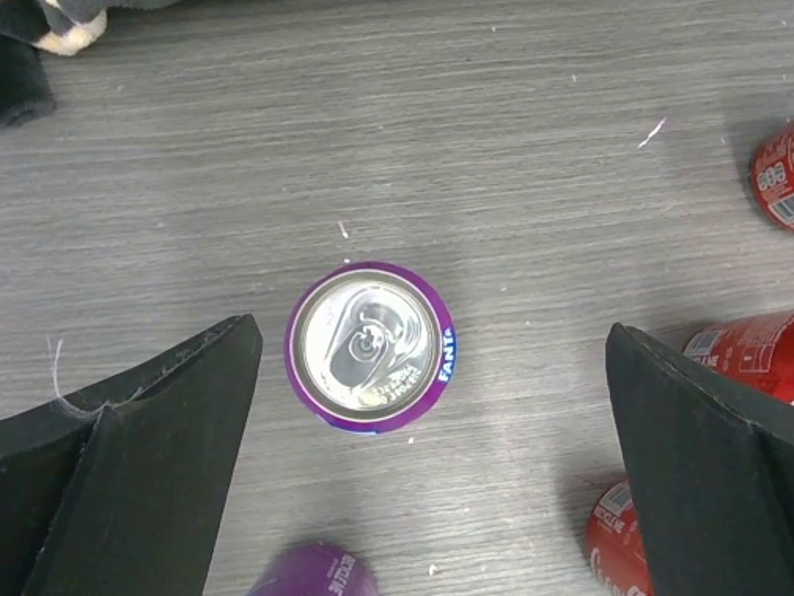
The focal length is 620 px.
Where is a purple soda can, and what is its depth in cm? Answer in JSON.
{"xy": [371, 340], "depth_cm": 21.8}
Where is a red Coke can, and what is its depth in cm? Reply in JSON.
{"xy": [617, 559], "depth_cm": 26.0}
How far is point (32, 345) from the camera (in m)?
0.324
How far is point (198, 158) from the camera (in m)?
0.345
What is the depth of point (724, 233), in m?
0.347
